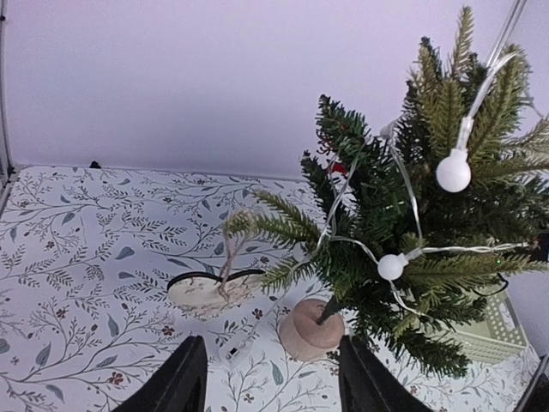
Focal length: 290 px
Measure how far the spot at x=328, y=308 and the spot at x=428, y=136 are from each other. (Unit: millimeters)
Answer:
229
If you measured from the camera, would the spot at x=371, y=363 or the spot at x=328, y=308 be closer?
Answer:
spot at x=371, y=363
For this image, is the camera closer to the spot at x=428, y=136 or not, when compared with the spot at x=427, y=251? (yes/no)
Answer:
No
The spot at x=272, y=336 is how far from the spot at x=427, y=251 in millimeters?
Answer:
281
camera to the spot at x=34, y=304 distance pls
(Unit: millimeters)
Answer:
266
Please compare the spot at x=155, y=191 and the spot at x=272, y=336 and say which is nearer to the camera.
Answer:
spot at x=272, y=336
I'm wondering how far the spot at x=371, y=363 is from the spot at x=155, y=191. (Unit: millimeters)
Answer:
500
